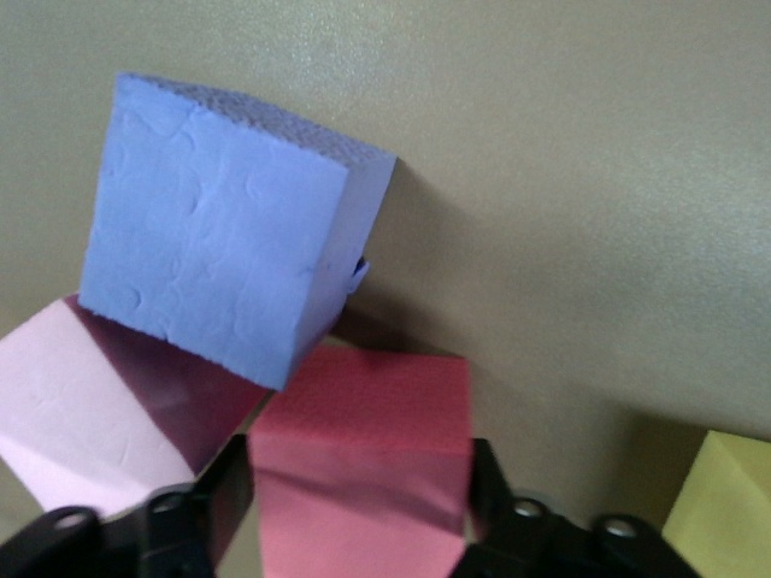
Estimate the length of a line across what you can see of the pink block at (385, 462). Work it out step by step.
Actual size ≈ 6.0 cm
Endpoints: (252, 462), (470, 462)
Size in pixels = 470 − 252 = 218 px
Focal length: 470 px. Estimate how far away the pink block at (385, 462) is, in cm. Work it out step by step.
Distance = focal length × actual size / size in pixels = 470 × 6.0 / 218 = 12.9 cm
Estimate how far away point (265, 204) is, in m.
0.107
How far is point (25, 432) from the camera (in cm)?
14.0
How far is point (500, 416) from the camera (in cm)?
18.1
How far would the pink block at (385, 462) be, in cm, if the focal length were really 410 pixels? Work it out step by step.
Distance = focal length × actual size / size in pixels = 410 × 6.0 / 218 = 11.3 cm
